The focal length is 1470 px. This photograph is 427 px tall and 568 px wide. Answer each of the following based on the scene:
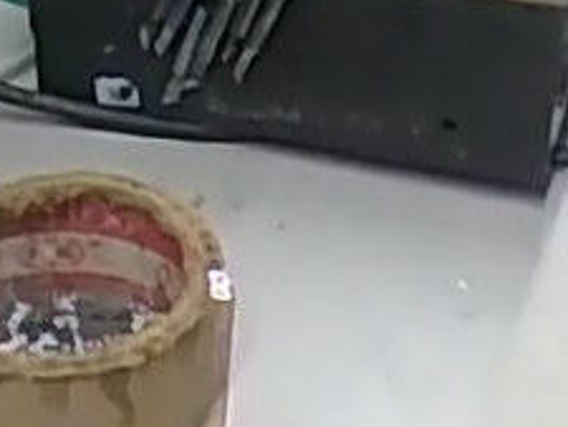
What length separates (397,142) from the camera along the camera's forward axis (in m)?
0.480

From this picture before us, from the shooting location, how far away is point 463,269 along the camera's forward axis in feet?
1.473

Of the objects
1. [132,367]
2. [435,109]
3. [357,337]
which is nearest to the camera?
[132,367]

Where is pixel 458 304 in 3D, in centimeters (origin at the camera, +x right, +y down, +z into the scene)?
(5.2, 2.7, 43.7)

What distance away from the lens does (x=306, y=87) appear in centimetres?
47.3

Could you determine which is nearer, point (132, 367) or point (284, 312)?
point (132, 367)

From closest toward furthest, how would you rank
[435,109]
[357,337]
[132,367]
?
[132,367] < [357,337] < [435,109]

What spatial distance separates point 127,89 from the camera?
0.495 m

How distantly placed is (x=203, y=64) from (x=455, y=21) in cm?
8.3

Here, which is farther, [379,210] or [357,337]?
[379,210]

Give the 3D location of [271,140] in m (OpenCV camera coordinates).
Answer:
(-0.004, -0.024, 0.490)

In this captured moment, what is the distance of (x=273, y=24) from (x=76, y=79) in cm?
8.0

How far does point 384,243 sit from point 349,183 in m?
0.033

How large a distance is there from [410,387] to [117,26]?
0.160 m

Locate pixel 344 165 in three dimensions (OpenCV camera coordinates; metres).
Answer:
(0.020, -0.016, 0.489)

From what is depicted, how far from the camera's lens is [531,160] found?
0.472 metres

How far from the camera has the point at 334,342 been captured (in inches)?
16.54

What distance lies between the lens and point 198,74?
1.565 ft

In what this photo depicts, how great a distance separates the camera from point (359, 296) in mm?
436

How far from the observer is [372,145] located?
0.484 m

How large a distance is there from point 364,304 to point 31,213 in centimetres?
9.9

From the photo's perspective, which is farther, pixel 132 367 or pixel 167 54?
pixel 167 54

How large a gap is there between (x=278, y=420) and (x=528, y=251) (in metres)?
0.116
